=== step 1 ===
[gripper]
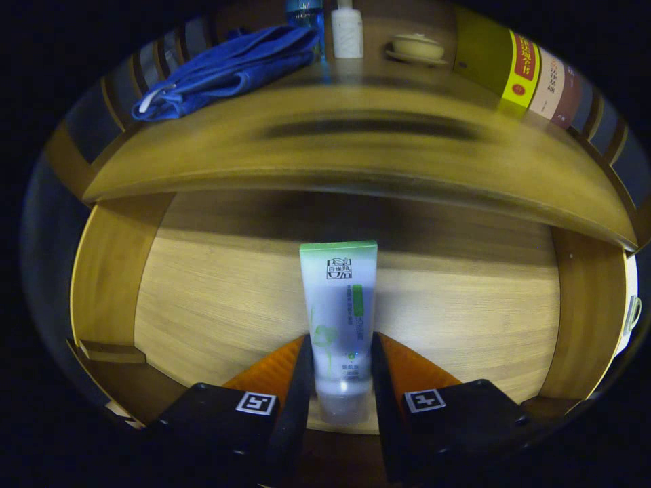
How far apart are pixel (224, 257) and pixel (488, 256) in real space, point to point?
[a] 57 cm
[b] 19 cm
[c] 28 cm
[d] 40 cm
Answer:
[c]
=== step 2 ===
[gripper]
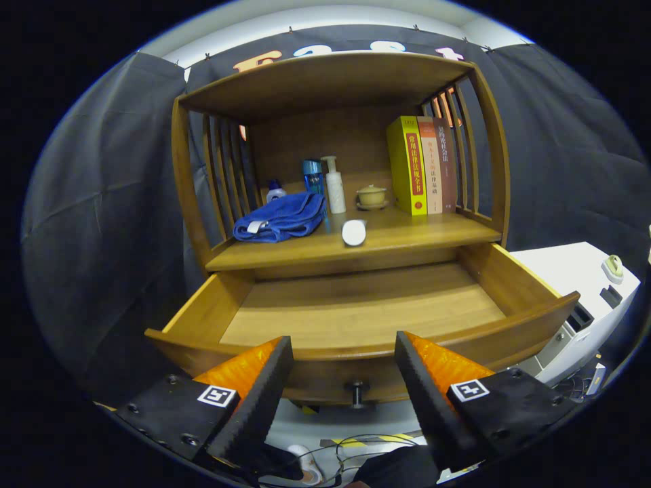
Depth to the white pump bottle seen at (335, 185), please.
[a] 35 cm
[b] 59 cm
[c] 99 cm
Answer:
[b]
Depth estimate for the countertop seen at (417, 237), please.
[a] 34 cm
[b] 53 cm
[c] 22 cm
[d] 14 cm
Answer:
[a]
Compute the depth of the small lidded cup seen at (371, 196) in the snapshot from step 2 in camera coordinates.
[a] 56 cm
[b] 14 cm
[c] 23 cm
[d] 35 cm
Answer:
[a]
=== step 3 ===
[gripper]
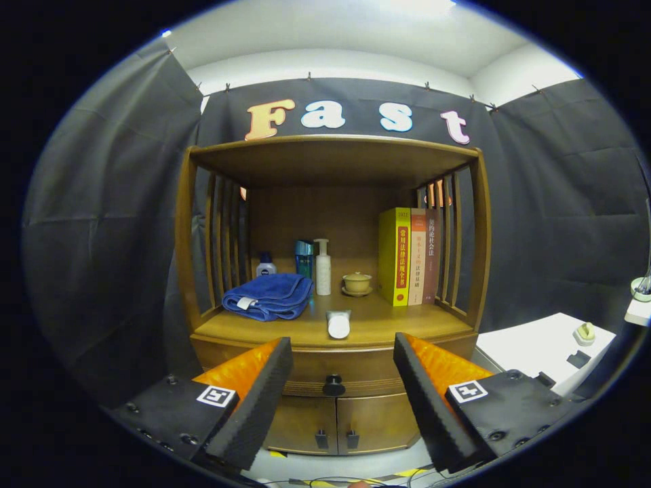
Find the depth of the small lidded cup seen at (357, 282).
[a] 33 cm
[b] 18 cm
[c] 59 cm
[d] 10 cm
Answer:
[c]
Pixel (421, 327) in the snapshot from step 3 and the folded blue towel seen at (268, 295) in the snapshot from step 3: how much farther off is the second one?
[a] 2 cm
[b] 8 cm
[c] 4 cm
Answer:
[b]
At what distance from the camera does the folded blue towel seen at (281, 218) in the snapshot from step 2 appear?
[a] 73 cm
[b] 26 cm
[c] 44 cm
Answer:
[c]
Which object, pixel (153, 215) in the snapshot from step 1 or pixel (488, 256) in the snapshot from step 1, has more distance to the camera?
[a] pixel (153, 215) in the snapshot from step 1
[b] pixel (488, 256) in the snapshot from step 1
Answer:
[a]
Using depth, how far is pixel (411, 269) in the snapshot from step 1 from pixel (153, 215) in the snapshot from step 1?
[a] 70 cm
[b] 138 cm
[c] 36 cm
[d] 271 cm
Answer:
[c]
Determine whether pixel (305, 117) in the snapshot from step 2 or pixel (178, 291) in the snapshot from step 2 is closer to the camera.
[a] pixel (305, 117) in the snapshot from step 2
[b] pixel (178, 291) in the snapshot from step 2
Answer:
[a]
